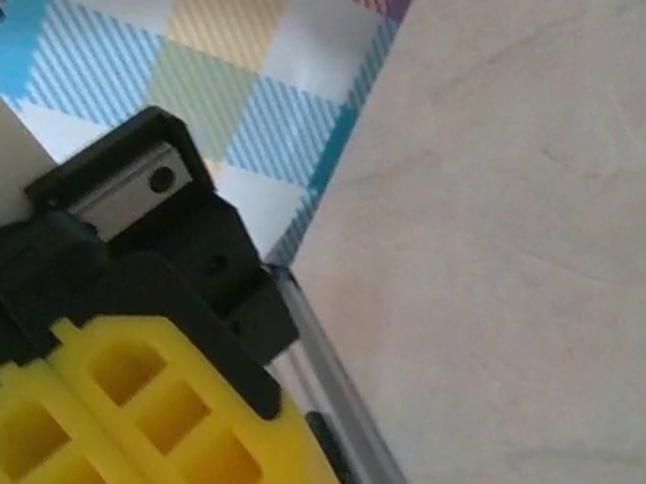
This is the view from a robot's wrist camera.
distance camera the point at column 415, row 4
roughly 570 mm
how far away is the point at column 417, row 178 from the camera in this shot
roughly 509 mm
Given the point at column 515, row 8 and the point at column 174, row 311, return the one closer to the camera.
the point at column 174, row 311
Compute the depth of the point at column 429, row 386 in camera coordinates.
roughly 437 mm
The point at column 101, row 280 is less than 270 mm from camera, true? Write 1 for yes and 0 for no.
1
